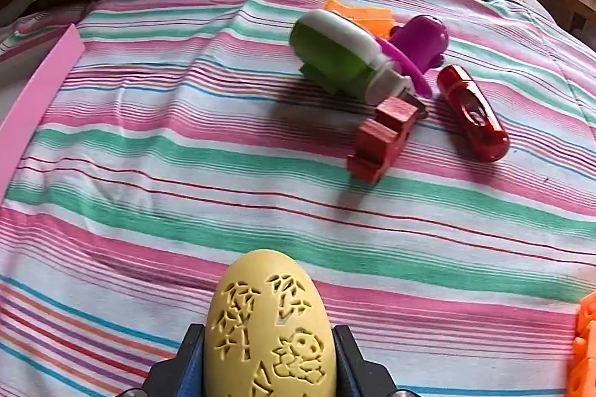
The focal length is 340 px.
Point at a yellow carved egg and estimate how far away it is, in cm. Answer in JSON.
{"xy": [268, 354], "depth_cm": 9.6}
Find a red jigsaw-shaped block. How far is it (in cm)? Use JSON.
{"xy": [381, 137], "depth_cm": 13.7}
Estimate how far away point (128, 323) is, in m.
0.132
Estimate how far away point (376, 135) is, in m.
0.138
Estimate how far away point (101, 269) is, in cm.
14.4
